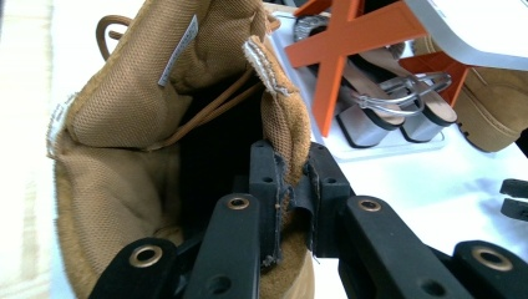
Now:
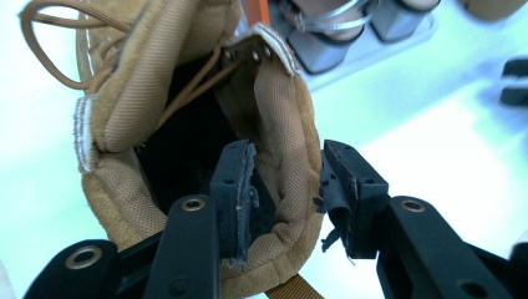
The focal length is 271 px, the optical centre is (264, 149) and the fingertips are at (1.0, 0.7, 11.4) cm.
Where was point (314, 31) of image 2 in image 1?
[370, 109]
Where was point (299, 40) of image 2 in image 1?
[349, 115]
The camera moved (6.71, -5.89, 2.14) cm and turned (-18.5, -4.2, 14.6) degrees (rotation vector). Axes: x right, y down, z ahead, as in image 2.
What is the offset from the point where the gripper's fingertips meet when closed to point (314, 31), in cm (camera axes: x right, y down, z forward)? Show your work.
In image 1: (370, 109)
Lens distortion: small
Corrected for the turn = (370, 109) rotated by (18.5, 4.2, -14.6) degrees = (381, -25)
Parallax in x = 381 − 314 = 67 px
Pixels from centre = 381 − 264 = 117 px
Depth = (focal length × move right − pixels from centre × move ahead) ÷ parallax = (271 × 6.71 − 117 × 2.14) ÷ 67 = (1818.41 − 250.38) ÷ 67 = 1568.03 ÷ 67 = 23.4 cm
Right of the camera = (x − centre x) × depth ÷ focal length = (314 − 264) × 23.4 ÷ 271 = 4.3 cm
Down from the camera = (y − centre y) × depth ÷ focal length = (31 − 149) × 23.4 ÷ 271 = -10.2 cm
Offset = (right, down, depth) − fingertips = (4.3, -10.2, 23.4) − (1.0, 0.7, 11.4) = (3.3, -10.9, 12.0) cm
Is that point where the fingertips would close? no
